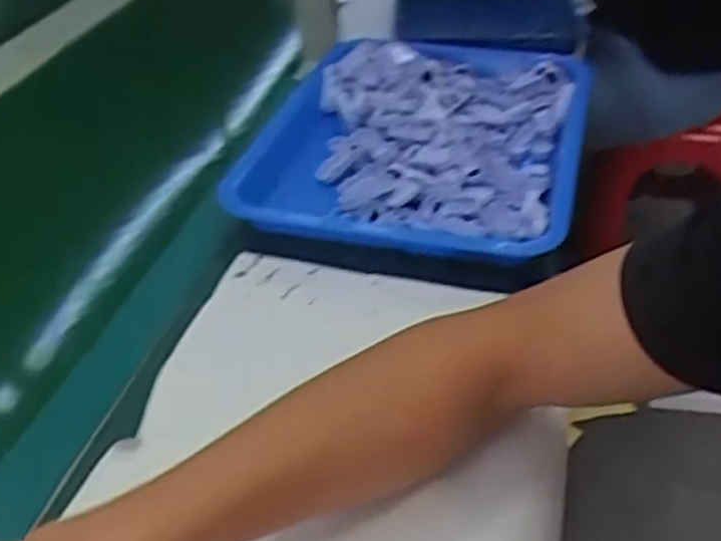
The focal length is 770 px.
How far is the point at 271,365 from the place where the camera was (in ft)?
1.70

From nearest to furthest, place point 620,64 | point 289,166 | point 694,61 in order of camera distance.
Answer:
1. point 289,166
2. point 694,61
3. point 620,64

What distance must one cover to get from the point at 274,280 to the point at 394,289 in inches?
3.42

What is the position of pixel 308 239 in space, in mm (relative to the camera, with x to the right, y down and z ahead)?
(-38, -23, 568)

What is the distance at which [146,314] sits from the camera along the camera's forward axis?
0.61 m

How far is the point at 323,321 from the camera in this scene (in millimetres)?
524

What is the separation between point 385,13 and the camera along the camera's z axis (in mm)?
1387

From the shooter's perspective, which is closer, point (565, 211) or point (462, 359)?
point (462, 359)

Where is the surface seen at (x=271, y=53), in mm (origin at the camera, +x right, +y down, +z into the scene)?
(-160, -389, 1396)

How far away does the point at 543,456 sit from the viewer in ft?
1.38

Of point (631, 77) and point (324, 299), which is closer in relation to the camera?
point (324, 299)

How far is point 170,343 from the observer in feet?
1.63

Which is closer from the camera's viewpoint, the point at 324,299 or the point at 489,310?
the point at 489,310

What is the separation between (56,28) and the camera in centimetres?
92.3

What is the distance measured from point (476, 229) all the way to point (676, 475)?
753 mm

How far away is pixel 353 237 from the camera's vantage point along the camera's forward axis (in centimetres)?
56.6

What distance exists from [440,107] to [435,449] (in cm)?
38.6

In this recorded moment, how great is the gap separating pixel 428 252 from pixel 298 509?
24.2cm

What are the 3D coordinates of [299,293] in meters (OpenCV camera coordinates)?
(-0.043, 0.016, 0.541)

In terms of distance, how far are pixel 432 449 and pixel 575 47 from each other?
57.9cm

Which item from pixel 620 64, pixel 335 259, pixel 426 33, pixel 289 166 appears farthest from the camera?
pixel 620 64

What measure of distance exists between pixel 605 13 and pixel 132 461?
85.4 cm

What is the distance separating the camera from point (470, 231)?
21.47 inches
